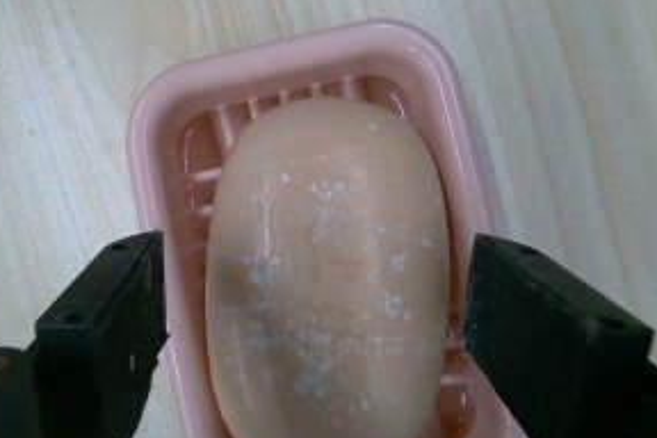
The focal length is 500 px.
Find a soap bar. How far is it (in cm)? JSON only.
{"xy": [329, 249], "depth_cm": 11.1}
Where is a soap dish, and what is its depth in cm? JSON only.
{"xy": [372, 62], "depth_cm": 12.5}
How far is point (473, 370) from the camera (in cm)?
13.2
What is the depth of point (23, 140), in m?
0.162
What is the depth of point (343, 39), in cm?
12.3
